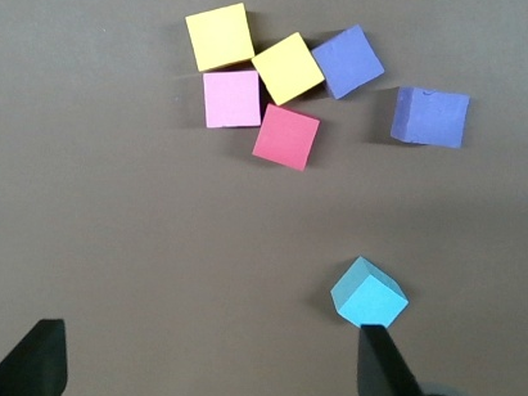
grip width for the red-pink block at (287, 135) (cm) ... 6.0
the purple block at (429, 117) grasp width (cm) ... 7.3
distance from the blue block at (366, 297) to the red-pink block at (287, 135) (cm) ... 21.2
